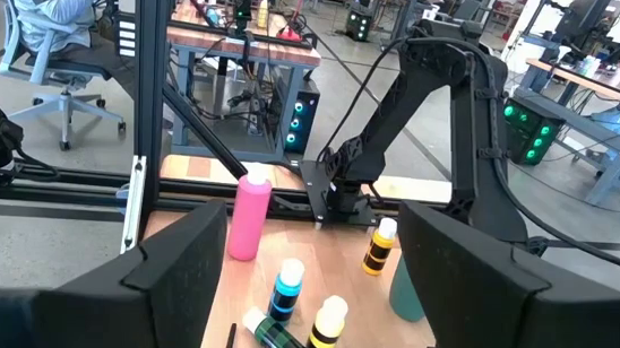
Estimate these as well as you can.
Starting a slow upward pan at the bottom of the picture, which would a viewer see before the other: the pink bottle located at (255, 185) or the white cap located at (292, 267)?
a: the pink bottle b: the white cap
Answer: b: the white cap
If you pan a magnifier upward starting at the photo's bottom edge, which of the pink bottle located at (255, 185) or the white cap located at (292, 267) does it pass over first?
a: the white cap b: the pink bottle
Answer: a: the white cap
